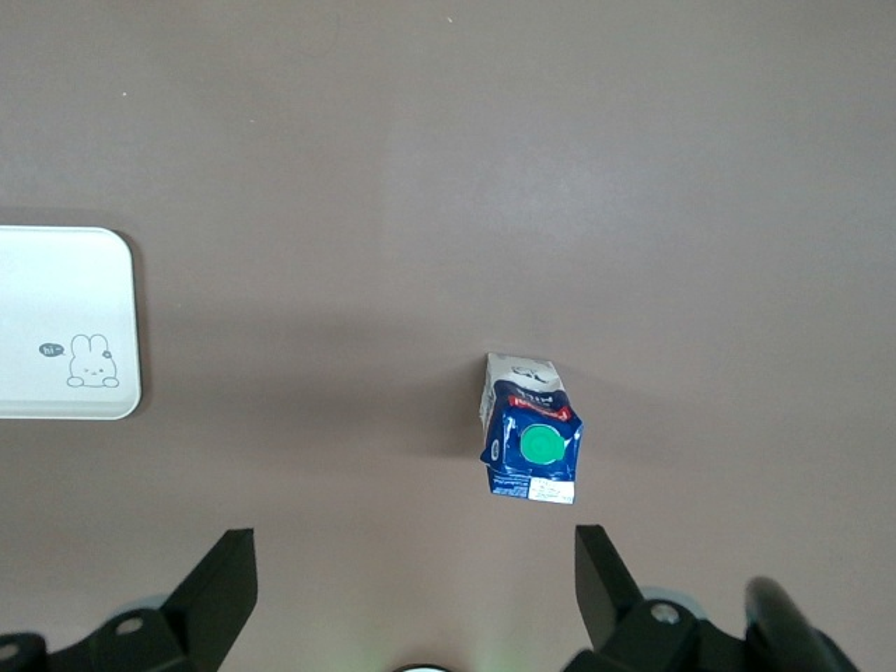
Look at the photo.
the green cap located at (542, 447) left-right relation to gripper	right
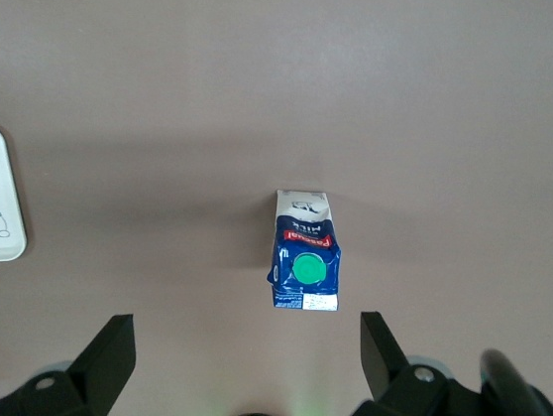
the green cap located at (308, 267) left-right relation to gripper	right
